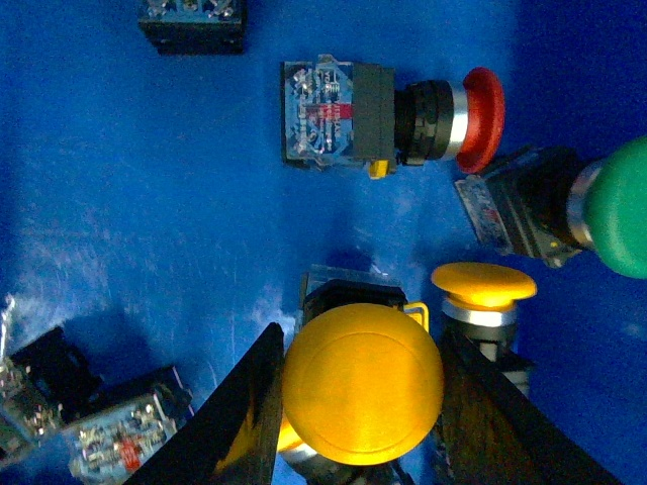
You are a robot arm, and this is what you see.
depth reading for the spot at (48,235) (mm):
153
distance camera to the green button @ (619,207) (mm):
100
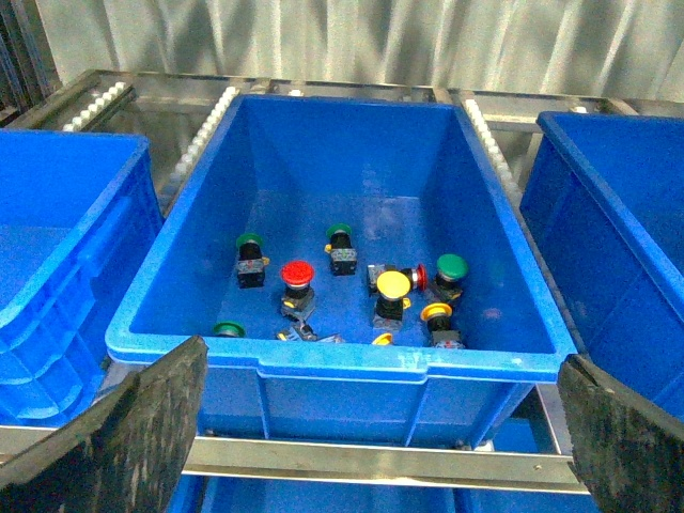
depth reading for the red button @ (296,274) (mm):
520
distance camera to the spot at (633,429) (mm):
78
